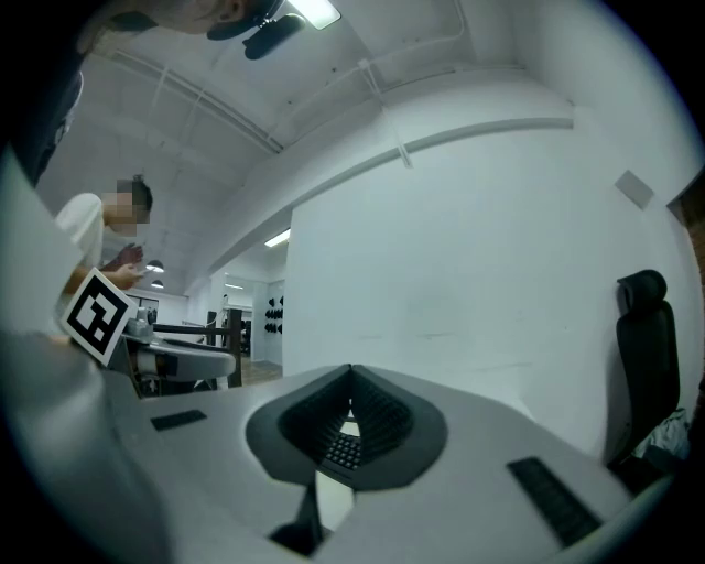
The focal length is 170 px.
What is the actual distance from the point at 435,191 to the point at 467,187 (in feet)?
0.540

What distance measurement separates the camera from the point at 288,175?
1547mm

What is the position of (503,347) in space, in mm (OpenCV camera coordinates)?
(574, 253, 485)

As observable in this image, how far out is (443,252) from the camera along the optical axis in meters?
0.690

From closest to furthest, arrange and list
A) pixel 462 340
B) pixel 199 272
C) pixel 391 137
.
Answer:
pixel 462 340
pixel 391 137
pixel 199 272

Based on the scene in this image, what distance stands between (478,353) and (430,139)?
1187mm

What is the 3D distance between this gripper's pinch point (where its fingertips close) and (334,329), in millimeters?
845

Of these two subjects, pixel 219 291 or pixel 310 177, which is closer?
pixel 310 177

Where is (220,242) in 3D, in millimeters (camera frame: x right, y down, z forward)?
(-2413, -703, 2487)

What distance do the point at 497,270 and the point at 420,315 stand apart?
37.9 cm

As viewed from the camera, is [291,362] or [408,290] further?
[291,362]

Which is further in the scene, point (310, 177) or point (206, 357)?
point (310, 177)

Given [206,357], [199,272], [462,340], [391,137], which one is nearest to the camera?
[206,357]

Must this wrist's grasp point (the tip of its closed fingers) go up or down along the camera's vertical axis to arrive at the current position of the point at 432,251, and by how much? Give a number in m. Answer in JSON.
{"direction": "up", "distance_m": 0.192}

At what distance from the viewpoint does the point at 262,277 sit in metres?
4.487

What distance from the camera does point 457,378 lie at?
0.550 meters

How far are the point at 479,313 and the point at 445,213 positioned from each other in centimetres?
48.6

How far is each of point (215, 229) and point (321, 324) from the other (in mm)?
3871

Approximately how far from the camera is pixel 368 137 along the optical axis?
41.08 inches

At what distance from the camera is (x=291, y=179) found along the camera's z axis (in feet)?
4.873

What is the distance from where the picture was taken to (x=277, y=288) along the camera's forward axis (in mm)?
4412

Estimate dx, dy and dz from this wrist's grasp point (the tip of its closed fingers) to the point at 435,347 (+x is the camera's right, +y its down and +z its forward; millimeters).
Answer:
(347, 223, 522)

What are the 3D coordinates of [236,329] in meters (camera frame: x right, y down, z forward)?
(-1.508, 0.615, 1.816)

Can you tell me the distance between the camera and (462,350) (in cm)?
57.0

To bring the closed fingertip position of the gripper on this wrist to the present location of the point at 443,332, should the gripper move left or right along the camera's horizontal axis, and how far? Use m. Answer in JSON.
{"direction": "right", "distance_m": 0.376}

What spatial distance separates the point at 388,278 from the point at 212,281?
188.65 inches

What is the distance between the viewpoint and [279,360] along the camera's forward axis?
4010 millimetres
